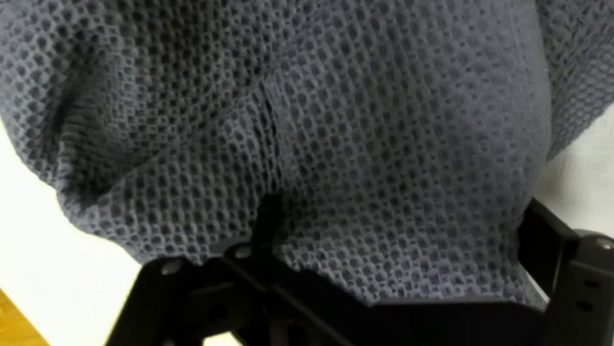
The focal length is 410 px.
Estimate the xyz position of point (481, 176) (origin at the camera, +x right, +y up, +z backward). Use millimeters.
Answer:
(55, -1, -129)

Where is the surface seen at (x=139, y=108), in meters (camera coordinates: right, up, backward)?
(-0.056, 0.022, -0.139)

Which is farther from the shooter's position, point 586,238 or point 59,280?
point 59,280

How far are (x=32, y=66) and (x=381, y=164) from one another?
0.112m

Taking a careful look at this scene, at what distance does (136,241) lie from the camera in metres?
0.141

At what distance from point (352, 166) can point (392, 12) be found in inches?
1.94

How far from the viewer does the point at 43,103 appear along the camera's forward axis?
133 millimetres

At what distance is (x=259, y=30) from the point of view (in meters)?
0.136

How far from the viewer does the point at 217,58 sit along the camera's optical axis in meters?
0.138

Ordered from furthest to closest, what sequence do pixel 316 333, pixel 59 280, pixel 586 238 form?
pixel 59 280 > pixel 586 238 > pixel 316 333

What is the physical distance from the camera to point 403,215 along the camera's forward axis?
13.6 centimetres

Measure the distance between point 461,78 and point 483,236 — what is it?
0.051 meters

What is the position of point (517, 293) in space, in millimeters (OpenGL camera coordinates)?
(70, -40, -136)

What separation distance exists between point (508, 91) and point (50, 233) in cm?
25.8

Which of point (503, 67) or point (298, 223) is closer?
point (503, 67)

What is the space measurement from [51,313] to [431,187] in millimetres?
277

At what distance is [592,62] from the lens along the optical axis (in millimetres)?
131

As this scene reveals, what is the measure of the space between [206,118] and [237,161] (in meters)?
0.019

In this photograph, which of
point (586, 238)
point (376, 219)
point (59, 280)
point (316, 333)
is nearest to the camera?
point (316, 333)

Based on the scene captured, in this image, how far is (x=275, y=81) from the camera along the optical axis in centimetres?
13.8

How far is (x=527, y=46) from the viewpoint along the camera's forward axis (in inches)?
4.85

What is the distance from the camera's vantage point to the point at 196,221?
14.1 centimetres
